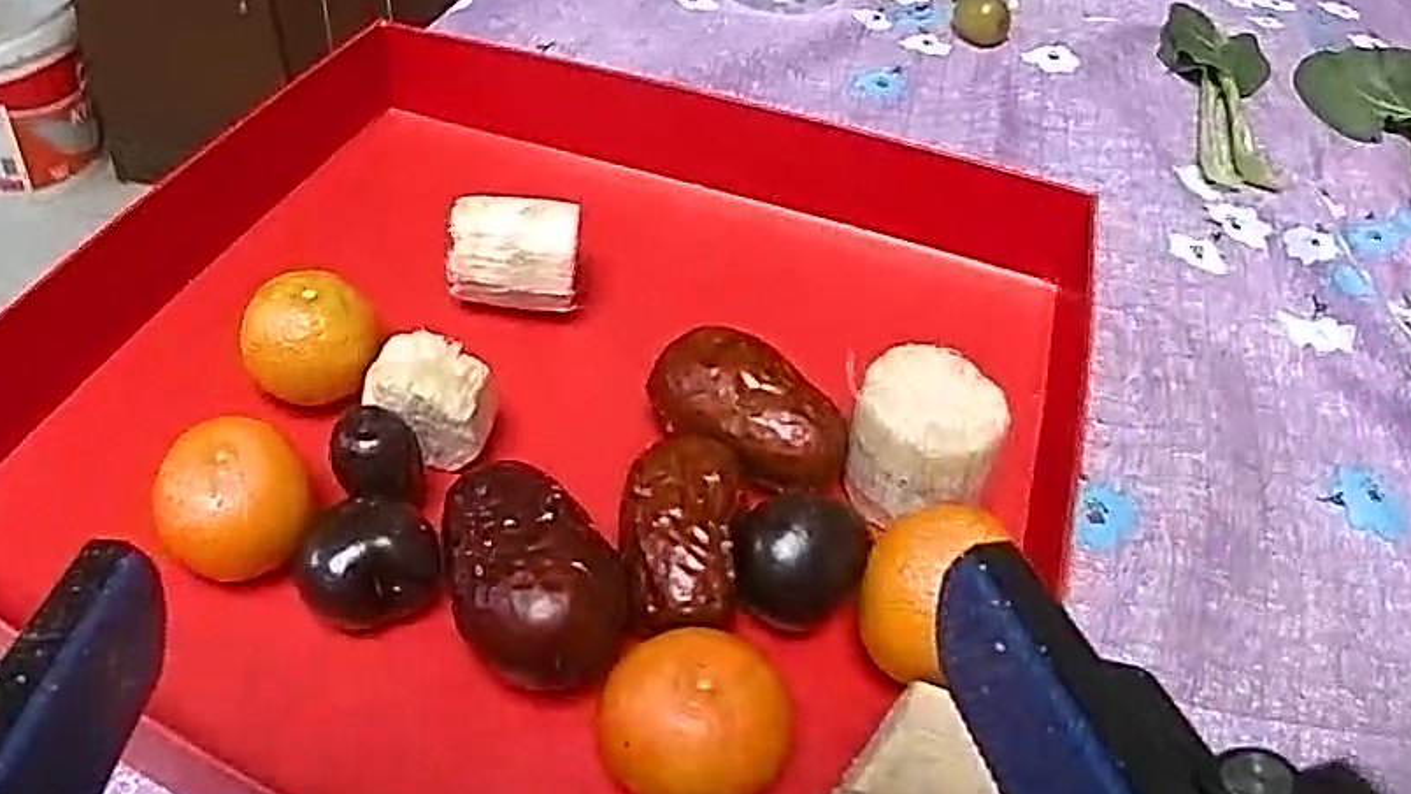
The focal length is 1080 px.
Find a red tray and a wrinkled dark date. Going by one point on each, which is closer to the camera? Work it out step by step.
Red tray: at (444, 793), depth ≈ 17.6 cm
Wrinkled dark date: at (716, 382), depth ≈ 22.7 cm
Comparison: 17.6 < 22.7
Closer to the camera: red tray
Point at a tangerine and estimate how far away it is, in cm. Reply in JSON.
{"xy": [911, 555], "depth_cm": 18.4}
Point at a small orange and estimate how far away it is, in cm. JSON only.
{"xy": [697, 707], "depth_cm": 16.6}
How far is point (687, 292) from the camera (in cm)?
29.1
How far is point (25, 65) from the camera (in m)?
1.670
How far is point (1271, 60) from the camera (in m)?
0.414
